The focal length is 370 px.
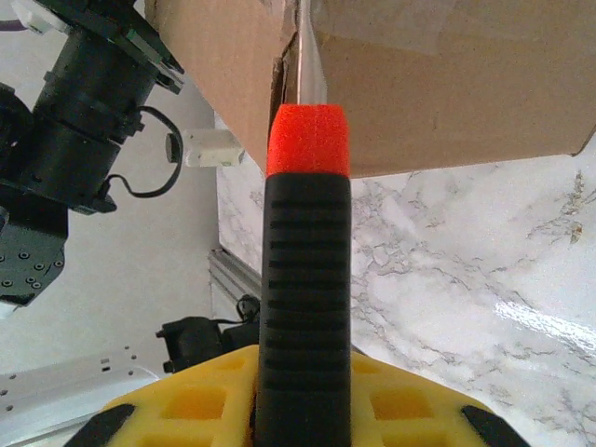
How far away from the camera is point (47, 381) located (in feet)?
1.236

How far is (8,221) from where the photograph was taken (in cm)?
23.2

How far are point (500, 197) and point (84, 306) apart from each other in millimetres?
705

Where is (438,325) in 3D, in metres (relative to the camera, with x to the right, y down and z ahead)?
(0.101, 0.071, 0.264)

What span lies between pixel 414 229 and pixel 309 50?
8.64 inches

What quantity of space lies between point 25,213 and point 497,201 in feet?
0.979

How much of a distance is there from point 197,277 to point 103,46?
0.598 meters

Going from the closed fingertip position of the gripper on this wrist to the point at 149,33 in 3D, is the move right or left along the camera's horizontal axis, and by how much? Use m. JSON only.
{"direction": "left", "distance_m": 0.089}

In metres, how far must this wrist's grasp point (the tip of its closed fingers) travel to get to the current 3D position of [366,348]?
0.267

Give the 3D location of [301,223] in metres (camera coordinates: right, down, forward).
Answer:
(0.001, -0.001, 0.060)

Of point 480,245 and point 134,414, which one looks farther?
point 480,245

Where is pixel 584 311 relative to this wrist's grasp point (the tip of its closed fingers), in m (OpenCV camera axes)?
(0.143, 0.007, 0.089)

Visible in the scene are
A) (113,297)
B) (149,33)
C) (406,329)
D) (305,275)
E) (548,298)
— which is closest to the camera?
(305,275)

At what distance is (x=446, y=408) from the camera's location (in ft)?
0.210

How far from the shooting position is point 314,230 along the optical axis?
0.060 meters

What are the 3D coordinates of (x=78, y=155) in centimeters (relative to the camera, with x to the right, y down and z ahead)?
(-14.4, -4.7, 24.0)

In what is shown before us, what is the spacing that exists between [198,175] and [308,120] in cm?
70.0

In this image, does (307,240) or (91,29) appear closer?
(307,240)

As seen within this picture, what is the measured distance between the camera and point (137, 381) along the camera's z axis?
400 millimetres

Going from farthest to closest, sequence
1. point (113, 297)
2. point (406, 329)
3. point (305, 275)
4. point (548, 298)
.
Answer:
point (113, 297), point (406, 329), point (548, 298), point (305, 275)

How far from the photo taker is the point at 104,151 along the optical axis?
25.0cm

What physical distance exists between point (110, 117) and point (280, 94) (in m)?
0.202

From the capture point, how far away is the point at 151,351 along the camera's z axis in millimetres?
429

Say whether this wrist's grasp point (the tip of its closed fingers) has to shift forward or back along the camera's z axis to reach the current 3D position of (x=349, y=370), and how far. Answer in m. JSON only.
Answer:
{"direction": "back", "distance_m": 0.034}

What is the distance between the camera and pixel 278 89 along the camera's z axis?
0.083 meters

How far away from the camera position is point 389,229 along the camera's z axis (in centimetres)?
29.7
